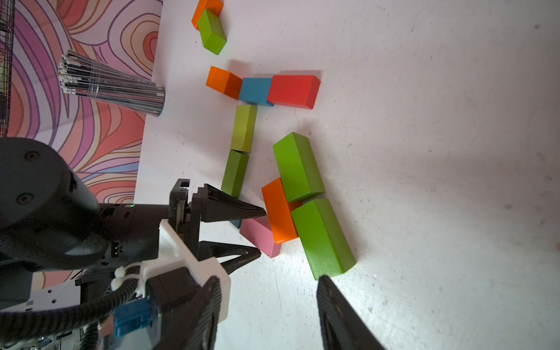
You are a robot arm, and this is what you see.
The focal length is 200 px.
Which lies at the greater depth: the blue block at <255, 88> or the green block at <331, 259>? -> blue block
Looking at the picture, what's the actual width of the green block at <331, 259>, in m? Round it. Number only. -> 0.04
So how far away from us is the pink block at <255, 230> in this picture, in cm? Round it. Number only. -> 24
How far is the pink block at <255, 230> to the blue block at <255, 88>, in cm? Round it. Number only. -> 17
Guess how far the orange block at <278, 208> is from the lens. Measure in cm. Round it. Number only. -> 21
